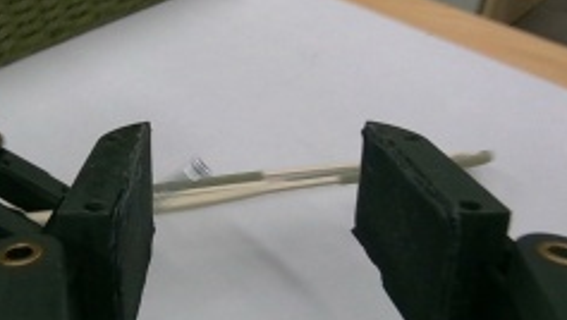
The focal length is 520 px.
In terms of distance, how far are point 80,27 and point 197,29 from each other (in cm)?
10.8

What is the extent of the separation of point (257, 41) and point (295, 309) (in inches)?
10.21

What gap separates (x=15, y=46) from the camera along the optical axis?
0.413 metres

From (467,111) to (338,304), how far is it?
0.618ft

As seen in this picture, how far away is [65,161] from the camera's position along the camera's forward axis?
33.7cm

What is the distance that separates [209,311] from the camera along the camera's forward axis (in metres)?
0.263

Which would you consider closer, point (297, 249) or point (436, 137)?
point (297, 249)

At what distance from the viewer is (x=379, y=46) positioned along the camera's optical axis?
450 mm

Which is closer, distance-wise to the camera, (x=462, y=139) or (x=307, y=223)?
(x=307, y=223)

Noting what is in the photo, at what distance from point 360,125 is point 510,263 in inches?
11.88

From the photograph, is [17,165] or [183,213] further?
[183,213]

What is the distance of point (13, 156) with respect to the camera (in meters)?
0.205

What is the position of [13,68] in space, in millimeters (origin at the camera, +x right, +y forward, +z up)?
(-231, 415, 79)

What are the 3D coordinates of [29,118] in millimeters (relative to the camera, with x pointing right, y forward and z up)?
(-190, 367, 31)

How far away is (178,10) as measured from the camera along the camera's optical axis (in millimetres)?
493

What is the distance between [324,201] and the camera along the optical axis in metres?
0.319

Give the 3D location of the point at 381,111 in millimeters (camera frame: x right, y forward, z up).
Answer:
(69, 385, 36)

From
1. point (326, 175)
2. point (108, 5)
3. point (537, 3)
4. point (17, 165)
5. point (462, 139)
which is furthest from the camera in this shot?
point (537, 3)

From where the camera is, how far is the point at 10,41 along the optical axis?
40.9 centimetres

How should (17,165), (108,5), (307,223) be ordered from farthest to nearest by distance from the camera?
1. (108,5)
2. (307,223)
3. (17,165)

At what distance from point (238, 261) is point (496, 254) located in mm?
220

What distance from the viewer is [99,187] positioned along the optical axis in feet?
0.248

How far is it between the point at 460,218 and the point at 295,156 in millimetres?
274
